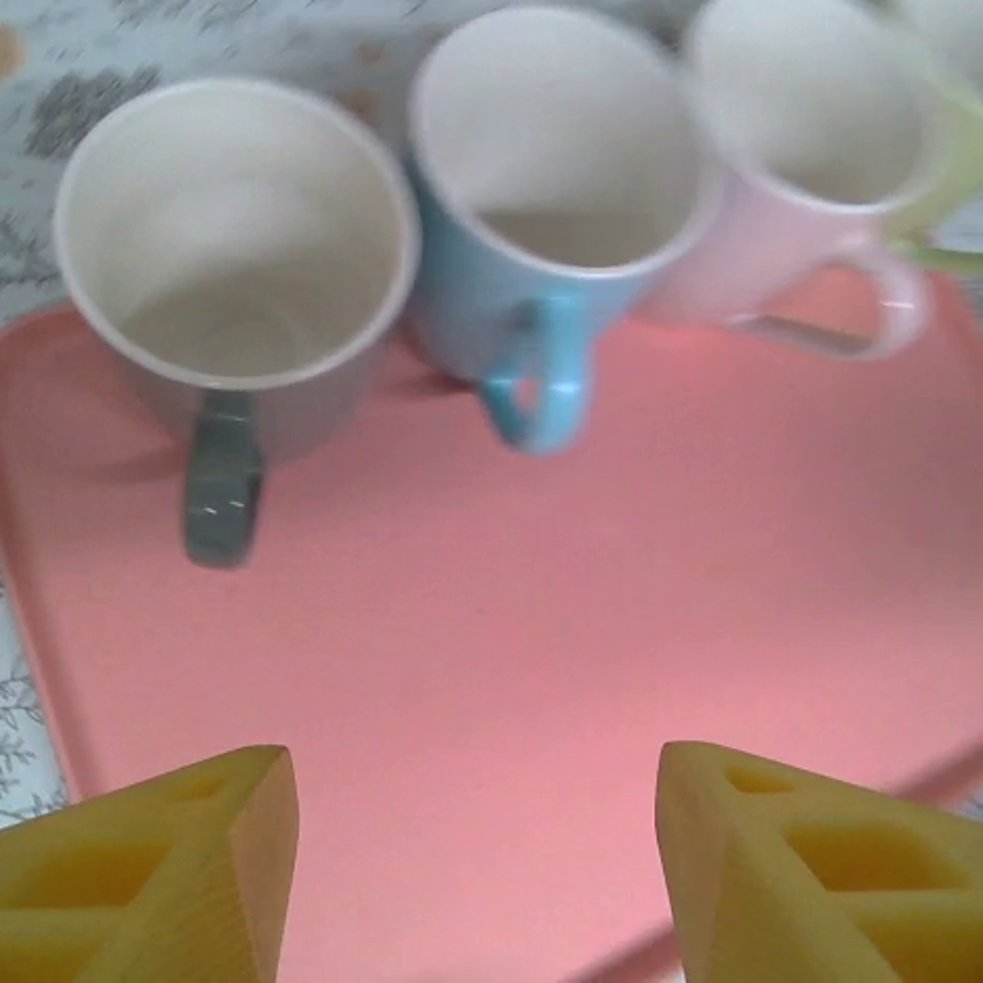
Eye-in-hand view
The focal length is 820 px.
Lateral alignment with the pale pink mug @ (825,126): which direction should the gripper move?
Right.
Based on the image, should the gripper go right or left to line up with the pink rectangular tray @ (829,565)?
Right.
The pale pink mug @ (825,126) is the goal: which vertical direction on screen gets the pink rectangular tray @ (829,565) there?
Up.
Suppose the gripper extends 10 inches forward. Do the fingertips end up beyond the point level with the pink rectangular tray @ (829,565)? Return a boolean.
True
